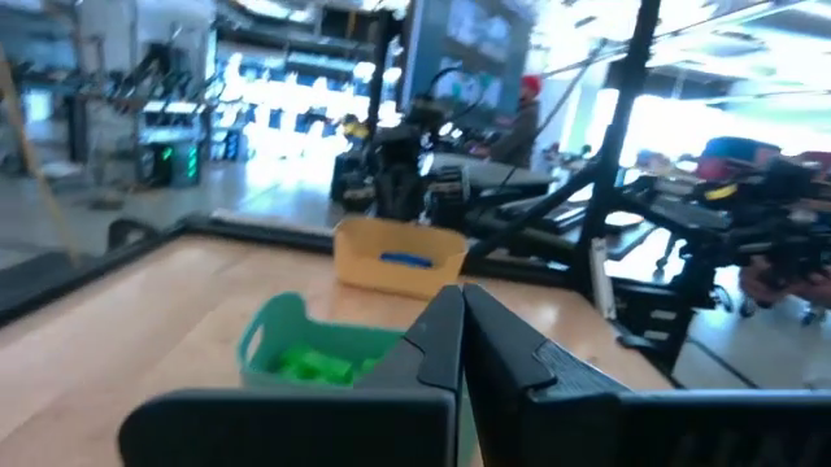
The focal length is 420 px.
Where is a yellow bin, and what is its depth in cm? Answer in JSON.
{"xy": [370, 238], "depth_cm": 69.6}
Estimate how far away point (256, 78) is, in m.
4.494
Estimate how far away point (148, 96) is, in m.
4.046
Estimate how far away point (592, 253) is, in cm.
76.2
